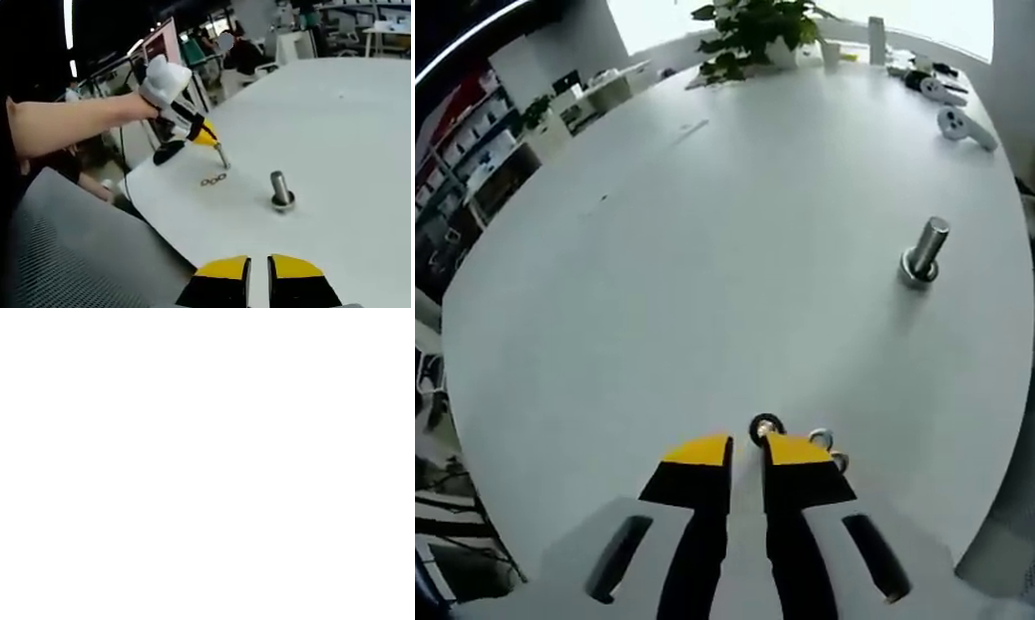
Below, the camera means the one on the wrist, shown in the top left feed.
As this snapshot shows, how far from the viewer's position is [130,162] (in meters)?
2.259

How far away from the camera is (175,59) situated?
0.827 m

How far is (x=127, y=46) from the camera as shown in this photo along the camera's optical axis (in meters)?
4.694

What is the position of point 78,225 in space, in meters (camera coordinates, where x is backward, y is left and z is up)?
(-0.257, 0.194, -0.100)

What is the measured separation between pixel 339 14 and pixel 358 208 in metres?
5.559

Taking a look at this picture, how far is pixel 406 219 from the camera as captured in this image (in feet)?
0.564

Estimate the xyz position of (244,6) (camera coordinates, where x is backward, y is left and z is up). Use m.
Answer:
(-4.616, -0.796, 4.003)

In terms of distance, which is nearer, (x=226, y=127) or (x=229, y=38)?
(x=226, y=127)

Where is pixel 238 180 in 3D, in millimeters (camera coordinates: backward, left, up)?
(-413, -66, -54)

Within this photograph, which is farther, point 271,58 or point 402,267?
point 271,58

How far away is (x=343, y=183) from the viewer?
0.282 meters

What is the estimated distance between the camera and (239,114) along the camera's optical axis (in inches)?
28.05

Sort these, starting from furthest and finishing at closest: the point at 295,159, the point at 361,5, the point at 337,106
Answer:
the point at 361,5 > the point at 337,106 > the point at 295,159

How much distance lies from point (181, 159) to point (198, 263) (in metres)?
0.360

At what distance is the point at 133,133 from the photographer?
7.113 ft

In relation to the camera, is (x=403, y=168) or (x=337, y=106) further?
(x=337, y=106)

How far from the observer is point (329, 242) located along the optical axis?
0.218 meters

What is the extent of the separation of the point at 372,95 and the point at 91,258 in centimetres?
75.2

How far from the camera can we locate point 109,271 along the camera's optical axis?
0.217 meters

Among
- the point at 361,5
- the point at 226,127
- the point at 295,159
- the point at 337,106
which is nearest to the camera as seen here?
the point at 295,159

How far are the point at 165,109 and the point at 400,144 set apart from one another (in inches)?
18.06

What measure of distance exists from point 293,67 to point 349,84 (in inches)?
19.68

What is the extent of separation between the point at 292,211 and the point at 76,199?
1.187 feet
